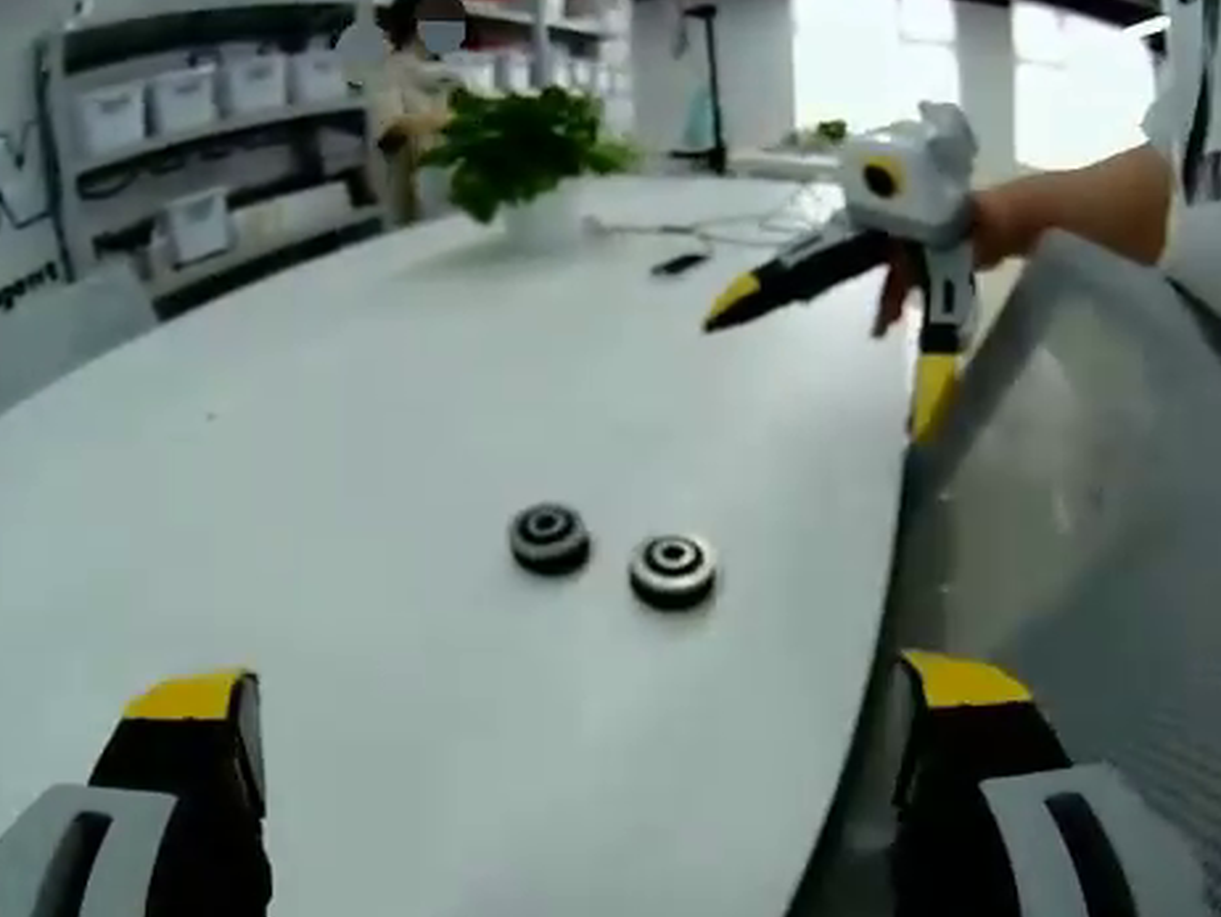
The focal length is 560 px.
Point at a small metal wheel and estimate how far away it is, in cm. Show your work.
Location: (548, 537)
Edges: (511, 539), (588, 539)
Size in the image = 588 − 511 = 77 px
Physical size ≈ 4.0 cm
Distance from the camera = focal length × physical size / size in the image = 560 × 4.0 / 77 = 29.1 cm
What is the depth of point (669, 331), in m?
0.576
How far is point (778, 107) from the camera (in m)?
4.130
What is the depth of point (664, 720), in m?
0.207
